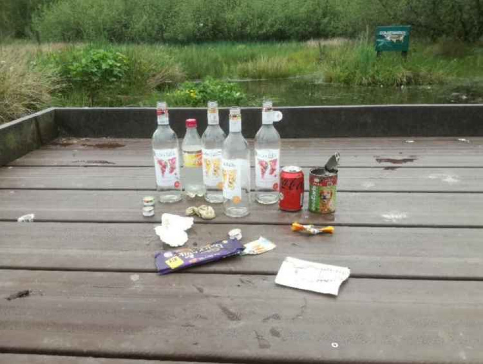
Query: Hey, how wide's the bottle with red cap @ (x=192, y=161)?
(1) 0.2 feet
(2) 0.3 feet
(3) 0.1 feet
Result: (1)
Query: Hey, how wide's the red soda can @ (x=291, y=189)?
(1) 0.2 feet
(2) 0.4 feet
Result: (1)
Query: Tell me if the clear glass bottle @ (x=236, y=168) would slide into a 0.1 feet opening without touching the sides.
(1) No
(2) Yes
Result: (1)
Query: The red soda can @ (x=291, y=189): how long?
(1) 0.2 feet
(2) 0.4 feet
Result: (2)
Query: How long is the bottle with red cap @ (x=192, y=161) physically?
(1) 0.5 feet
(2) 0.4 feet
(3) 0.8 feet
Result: (3)
